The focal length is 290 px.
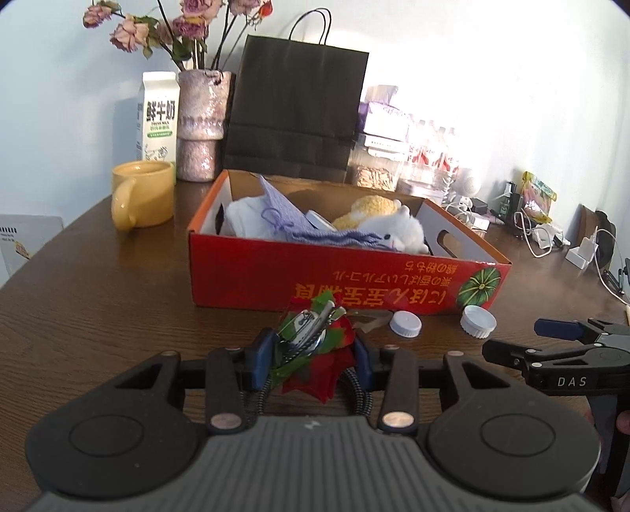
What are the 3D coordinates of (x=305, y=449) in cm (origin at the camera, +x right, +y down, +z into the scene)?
(-0.2, 3.7, 5.0)

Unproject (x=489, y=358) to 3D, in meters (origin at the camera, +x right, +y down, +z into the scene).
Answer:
(0.139, 0.075, 0.194)

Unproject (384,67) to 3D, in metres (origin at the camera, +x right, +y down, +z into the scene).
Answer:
(0.174, -0.476, 0.584)

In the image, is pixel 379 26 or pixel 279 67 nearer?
pixel 279 67

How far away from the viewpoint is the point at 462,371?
0.256 feet

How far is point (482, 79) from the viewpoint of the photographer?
602 mm

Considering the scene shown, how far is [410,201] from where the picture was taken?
0.46m

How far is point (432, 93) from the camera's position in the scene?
0.62 m

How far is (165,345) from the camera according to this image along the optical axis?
0.20 m

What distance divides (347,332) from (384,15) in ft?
2.48

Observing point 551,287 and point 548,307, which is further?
point 551,287

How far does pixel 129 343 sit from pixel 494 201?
0.95 meters

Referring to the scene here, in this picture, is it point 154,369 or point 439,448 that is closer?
point 439,448

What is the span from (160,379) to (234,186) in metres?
0.38

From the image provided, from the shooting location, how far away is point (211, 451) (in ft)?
0.15

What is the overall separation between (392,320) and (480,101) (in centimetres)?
74.4

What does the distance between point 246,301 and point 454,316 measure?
0.22 m

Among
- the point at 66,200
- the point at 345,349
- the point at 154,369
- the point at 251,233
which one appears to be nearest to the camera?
the point at 154,369

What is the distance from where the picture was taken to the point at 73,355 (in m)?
0.16

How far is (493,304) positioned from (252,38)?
24.62 inches

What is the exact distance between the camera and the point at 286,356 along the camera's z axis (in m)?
0.13

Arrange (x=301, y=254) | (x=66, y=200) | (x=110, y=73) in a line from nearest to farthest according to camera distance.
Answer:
(x=301, y=254)
(x=110, y=73)
(x=66, y=200)

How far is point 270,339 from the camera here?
0.404ft
